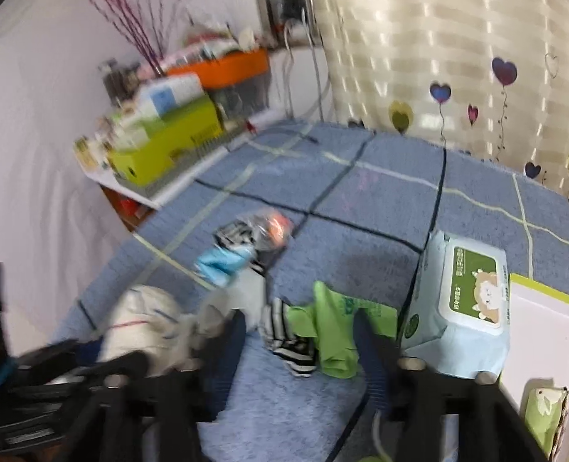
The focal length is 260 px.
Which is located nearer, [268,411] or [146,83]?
[268,411]

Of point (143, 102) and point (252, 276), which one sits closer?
point (252, 276)

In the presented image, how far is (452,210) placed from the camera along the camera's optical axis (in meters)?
0.323

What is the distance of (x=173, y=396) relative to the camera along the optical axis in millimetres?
59

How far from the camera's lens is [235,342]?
0.329 ft

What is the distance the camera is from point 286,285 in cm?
28.4

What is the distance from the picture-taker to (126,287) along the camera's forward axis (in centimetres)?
32.3

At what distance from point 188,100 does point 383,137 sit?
458mm

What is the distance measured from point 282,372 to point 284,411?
0.038 metres

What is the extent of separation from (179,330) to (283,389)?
122 mm

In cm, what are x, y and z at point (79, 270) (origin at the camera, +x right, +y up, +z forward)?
(-95.6, -16.1, 89.4)

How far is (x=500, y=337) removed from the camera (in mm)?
131

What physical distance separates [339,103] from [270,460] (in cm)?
64.0

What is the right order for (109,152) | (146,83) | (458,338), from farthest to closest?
(146,83), (109,152), (458,338)

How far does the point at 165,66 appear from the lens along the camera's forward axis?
0.596 m

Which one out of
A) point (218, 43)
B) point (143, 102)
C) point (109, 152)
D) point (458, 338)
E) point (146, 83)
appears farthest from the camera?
point (146, 83)

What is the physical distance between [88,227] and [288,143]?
98.2 centimetres

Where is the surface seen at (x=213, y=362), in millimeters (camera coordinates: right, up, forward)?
(-25, -45, 78)

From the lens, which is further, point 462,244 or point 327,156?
point 327,156

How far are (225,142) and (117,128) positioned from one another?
0.282 m

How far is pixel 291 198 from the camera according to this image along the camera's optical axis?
391 millimetres

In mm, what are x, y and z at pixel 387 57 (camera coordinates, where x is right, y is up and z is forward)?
(211, 376, 422)

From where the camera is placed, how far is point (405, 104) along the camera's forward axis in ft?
1.522
